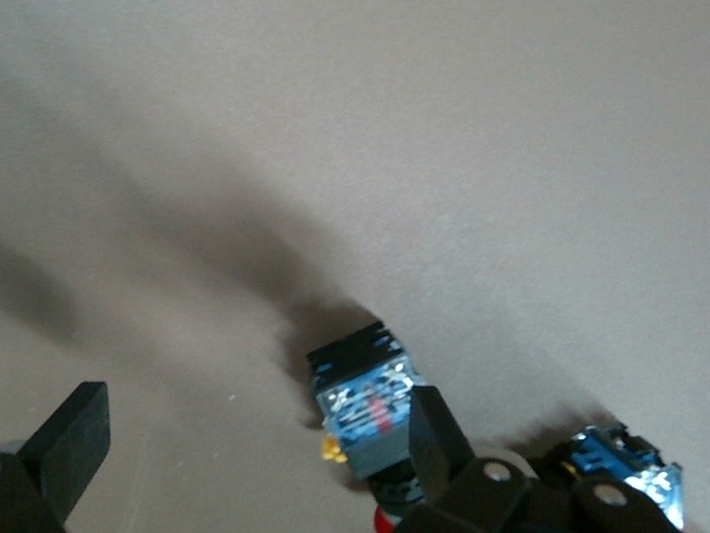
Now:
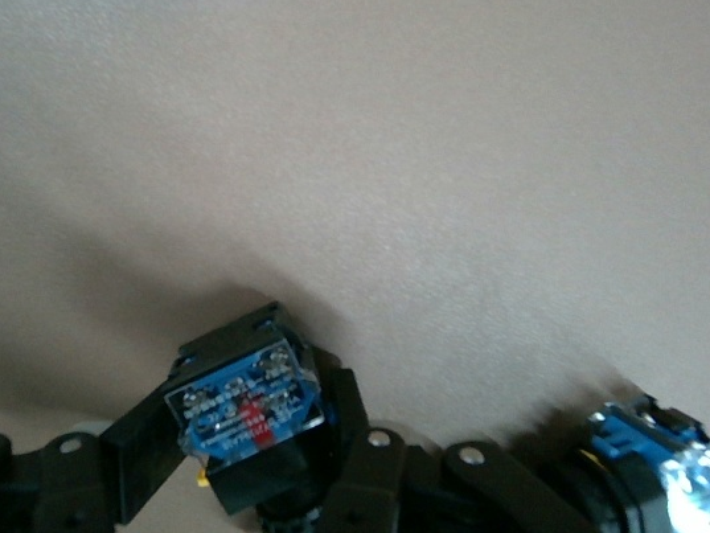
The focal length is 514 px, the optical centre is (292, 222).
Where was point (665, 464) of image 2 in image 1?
[627, 480]
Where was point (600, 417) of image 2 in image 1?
[581, 437]
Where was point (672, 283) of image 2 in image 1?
[652, 337]
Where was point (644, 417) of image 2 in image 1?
[616, 441]
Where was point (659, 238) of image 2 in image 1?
[646, 301]
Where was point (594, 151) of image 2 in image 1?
[602, 229]
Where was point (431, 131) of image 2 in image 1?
[474, 205]
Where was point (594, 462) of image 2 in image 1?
[571, 473]
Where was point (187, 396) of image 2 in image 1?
moved
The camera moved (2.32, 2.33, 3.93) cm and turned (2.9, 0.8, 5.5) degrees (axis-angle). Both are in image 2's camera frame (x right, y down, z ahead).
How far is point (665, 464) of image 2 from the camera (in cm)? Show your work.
Match in image 1: (627, 480)
Lens distortion: small
With the camera's turn undone = (627, 480) rotated by (-2.9, -0.8, -5.5) degrees = (650, 477)
Disparity in x = 650 - 665 = -15 px
Pixels from centre = 650 - 292 = 358 px
Depth = (focal length × move right - pixels from centre × move ahead) / disparity = (514 × 2.32 - 358 × 3.93) / (-15) = (1192.48 - 1406.94) / (-15) = -214.46 / (-15) = 14.3 cm
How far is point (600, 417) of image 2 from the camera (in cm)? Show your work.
Match in image 1: (581, 437)
Lens distortion: small
With the camera's turn undone = (581, 437) rotated by (-2.9, -0.8, -5.5) degrees = (598, 437)
Disparity in y = 437 - 417 = 20 px
Pixels from centre = 437 - 222 = 215 px
Depth = (focal length × move down - pixels from centre × move ahead) / disparity = (514 × 2.33 - 215 × 3.93) / 20 = (1197.62 - 844.95) / 20 = 352.67 / 20 = 17.6 cm
